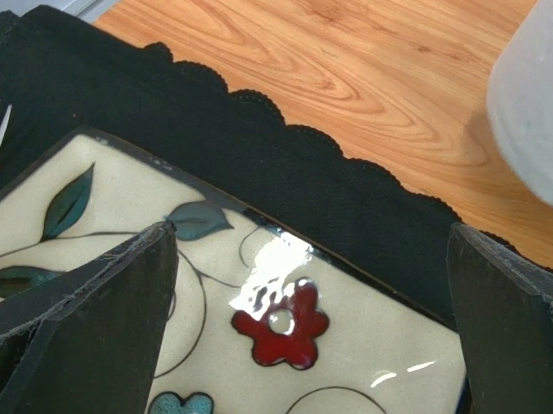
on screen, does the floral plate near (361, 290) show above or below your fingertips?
Below.
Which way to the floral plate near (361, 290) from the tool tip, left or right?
Right.
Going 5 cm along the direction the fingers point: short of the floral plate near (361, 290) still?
No.
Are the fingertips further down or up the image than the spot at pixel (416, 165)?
Down.
